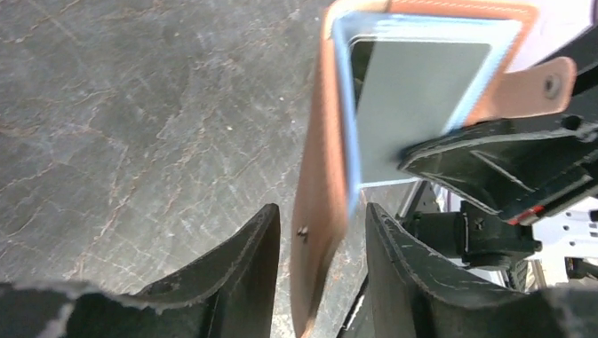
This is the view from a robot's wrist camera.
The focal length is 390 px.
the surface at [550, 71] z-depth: 0.14 m
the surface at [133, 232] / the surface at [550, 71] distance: 0.23 m
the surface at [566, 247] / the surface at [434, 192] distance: 0.21 m
